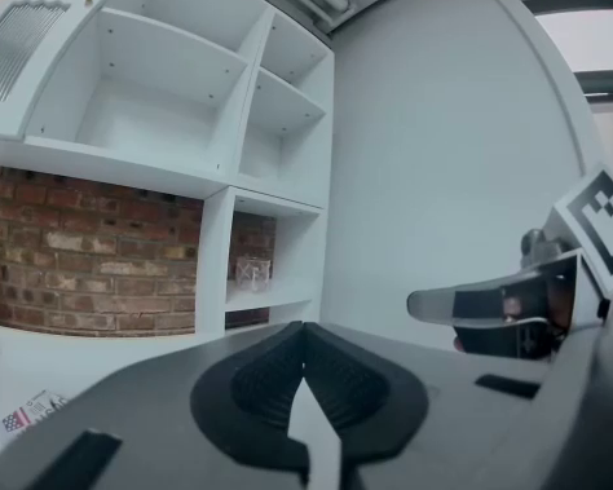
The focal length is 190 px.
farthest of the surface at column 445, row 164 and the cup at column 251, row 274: The surface at column 445, row 164.
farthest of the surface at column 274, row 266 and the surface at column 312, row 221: The surface at column 274, row 266.
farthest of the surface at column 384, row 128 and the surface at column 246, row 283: The surface at column 384, row 128.
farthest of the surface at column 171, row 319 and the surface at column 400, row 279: The surface at column 400, row 279.
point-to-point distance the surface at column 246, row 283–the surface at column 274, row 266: 23 centimeters.
